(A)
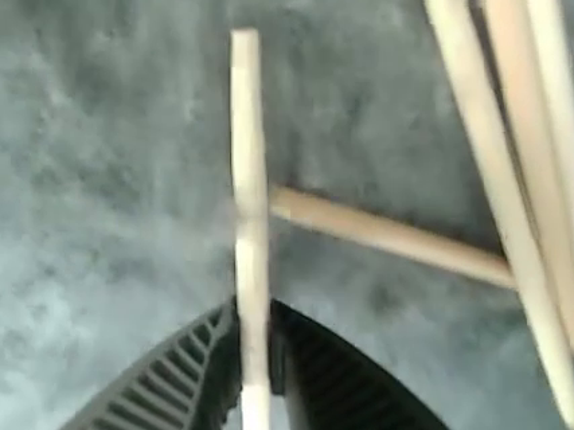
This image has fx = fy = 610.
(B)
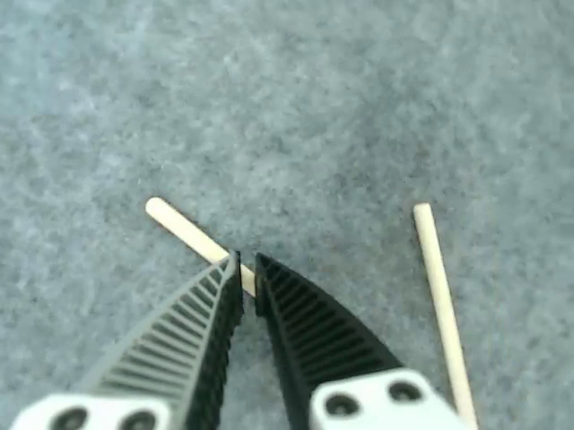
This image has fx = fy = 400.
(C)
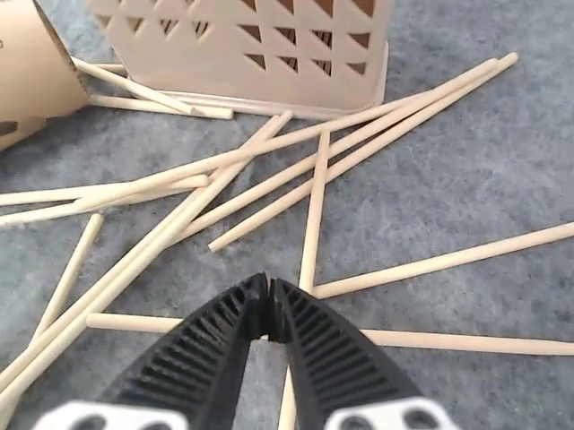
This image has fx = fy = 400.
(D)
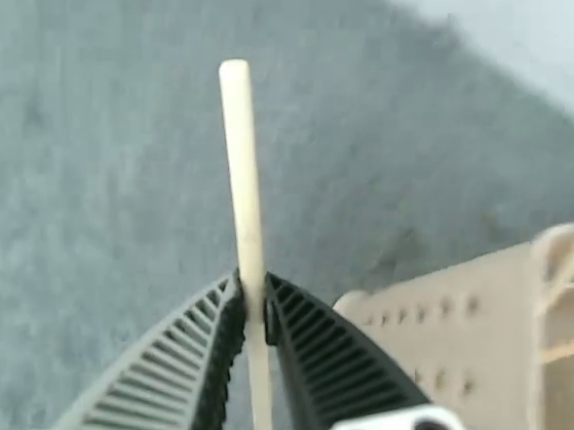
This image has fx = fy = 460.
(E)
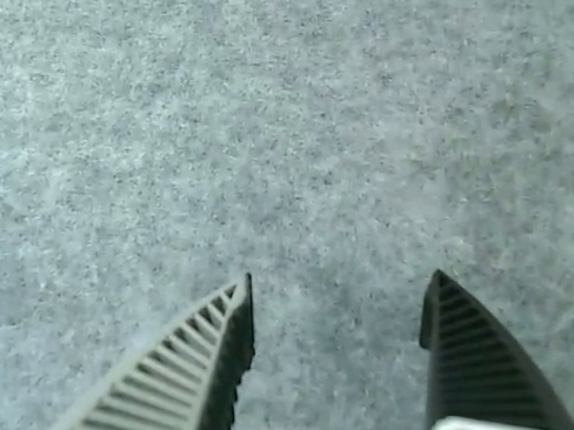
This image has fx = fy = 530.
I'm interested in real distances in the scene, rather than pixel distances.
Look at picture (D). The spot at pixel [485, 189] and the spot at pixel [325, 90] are 13.4 centimetres apart.
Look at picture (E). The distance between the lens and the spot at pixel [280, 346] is 16.9 centimetres.
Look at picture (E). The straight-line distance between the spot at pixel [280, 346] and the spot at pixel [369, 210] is 5.4 centimetres.
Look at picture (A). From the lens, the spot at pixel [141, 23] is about 11.7 centimetres away.
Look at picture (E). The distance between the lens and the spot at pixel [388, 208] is 17.8 centimetres.
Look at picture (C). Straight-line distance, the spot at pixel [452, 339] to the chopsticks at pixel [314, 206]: 8.0 centimetres.
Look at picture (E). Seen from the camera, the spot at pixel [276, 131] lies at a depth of 19.1 centimetres.
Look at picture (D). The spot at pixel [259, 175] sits 28.9 centimetres from the camera.
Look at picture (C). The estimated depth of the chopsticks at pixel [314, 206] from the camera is 18.6 centimetres.
